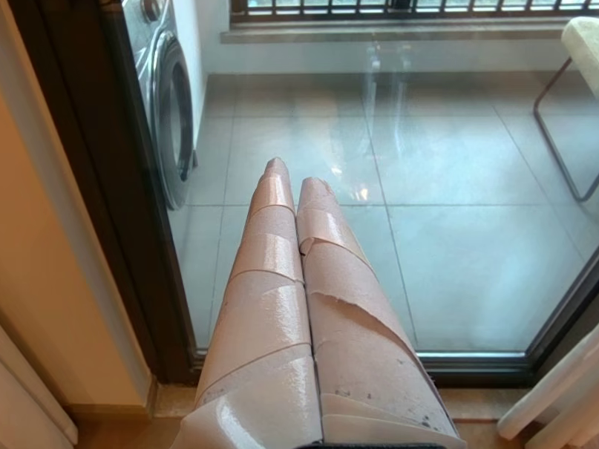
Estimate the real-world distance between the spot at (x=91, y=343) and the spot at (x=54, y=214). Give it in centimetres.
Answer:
It comes to 35.5 centimetres.
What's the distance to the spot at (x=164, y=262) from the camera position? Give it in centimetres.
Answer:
The camera is 86.9 centimetres from the spot at (x=164, y=262).
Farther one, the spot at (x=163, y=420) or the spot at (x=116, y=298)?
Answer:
The spot at (x=163, y=420), by depth.
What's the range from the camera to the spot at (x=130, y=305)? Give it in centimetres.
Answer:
About 96.6 centimetres.
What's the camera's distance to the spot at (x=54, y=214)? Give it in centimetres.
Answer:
It's about 65.7 centimetres away.
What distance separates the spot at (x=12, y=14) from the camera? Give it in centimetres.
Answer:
Approximately 54.8 centimetres.
